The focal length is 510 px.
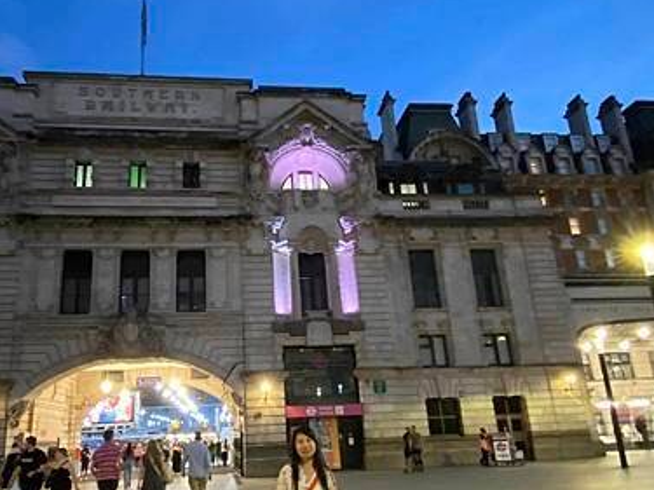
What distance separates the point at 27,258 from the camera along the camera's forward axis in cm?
2232

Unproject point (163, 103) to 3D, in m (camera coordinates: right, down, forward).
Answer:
(-8.93, -7.60, 27.32)

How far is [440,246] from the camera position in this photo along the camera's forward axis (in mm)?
27837

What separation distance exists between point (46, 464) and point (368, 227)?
19.3 m

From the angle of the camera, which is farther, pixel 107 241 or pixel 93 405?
pixel 93 405

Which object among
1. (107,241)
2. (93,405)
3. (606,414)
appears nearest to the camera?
(107,241)

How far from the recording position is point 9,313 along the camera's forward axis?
21283 mm

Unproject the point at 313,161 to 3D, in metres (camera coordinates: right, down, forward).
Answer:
(-0.88, -4.50, 28.20)

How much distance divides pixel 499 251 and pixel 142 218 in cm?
1876

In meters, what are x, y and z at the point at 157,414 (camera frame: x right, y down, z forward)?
(-23.38, 23.30, 66.34)

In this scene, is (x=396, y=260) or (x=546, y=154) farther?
(x=546, y=154)

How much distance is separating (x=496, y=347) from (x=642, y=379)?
2057 centimetres

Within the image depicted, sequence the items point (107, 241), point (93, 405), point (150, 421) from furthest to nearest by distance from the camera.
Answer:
point (150, 421)
point (93, 405)
point (107, 241)

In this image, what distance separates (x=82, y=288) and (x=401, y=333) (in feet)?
51.4

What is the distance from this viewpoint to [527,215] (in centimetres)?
2901

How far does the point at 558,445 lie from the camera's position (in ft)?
82.6

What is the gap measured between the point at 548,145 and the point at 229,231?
123 feet

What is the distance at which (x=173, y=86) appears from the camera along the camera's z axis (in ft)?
90.9

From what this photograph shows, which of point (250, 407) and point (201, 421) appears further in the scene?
point (201, 421)

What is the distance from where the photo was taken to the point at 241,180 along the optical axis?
26.6m

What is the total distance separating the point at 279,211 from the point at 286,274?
3.30m

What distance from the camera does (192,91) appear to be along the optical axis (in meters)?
28.0

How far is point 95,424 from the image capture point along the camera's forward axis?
143 ft
